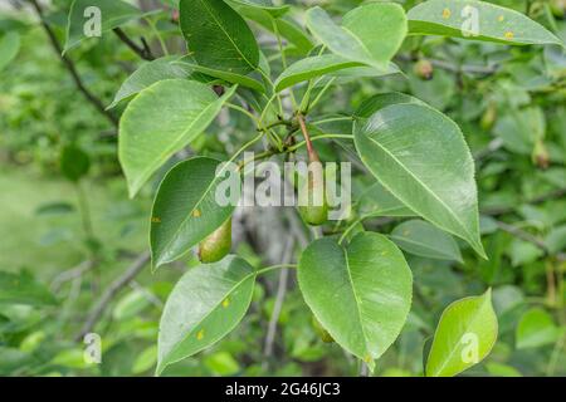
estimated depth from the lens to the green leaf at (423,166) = 36 centimeters
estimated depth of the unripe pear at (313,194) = 39 centimeters
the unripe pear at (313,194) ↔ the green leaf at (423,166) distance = 5 centimeters
